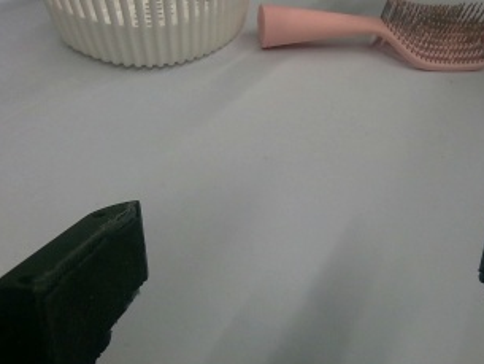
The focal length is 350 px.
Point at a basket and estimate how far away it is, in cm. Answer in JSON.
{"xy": [129, 32], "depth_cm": 20.8}
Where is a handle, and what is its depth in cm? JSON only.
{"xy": [291, 26], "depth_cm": 25.8}
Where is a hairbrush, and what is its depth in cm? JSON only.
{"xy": [446, 37], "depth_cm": 31.1}
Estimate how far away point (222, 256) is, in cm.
16.0
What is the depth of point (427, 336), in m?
0.152
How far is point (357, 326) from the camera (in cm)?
15.0
